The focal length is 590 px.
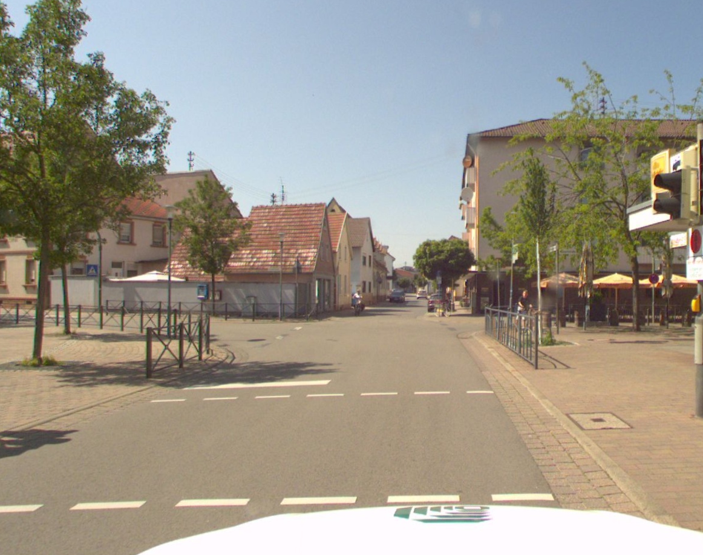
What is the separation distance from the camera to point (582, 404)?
272 inches

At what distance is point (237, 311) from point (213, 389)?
26.4 metres

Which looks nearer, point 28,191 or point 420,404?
point 420,404

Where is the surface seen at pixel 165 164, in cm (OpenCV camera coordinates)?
(-421, -260, 1445)

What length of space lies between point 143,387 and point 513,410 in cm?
625

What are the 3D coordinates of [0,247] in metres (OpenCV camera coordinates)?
(-24.89, -2.11, 46.52)

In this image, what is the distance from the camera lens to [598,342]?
14418 millimetres

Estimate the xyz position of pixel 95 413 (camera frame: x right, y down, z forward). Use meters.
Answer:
(-3.20, 1.73, 8.05)

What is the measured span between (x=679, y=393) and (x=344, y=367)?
254 inches

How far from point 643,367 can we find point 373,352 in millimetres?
7097

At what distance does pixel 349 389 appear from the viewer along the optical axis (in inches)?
352

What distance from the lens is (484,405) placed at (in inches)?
280

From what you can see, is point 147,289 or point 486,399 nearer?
point 486,399

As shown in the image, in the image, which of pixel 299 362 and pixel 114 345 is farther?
pixel 114 345

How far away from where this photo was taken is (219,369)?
514 inches

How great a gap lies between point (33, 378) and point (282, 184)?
3375 centimetres

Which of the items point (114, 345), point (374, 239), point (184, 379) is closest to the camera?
point (184, 379)

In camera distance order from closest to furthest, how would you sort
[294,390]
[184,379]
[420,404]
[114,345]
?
[420,404]
[294,390]
[184,379]
[114,345]

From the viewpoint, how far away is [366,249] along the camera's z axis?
202ft

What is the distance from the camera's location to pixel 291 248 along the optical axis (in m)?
40.3

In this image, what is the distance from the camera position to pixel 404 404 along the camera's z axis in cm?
747

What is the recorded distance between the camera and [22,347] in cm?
1792

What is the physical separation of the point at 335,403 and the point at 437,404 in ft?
4.35
